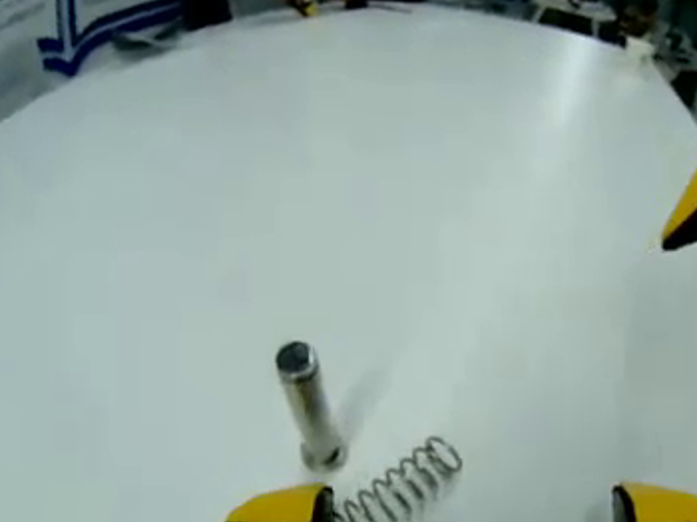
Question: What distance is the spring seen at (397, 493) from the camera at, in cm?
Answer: 13 centimetres.

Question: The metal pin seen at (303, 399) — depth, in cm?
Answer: 11 centimetres.

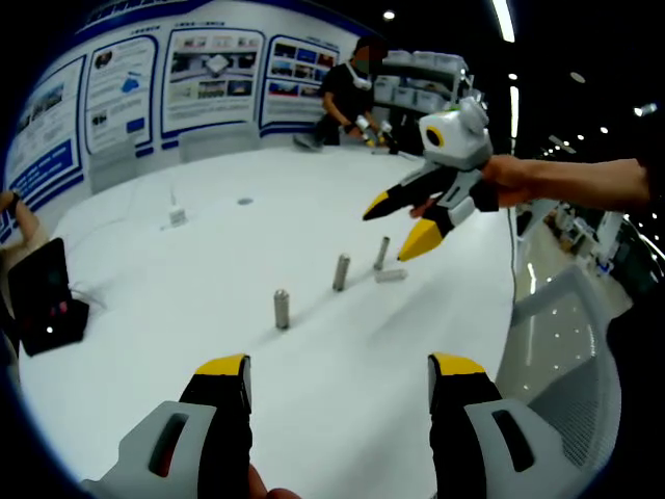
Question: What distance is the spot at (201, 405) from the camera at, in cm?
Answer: 5 centimetres.

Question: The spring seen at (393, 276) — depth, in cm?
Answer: 34 centimetres.

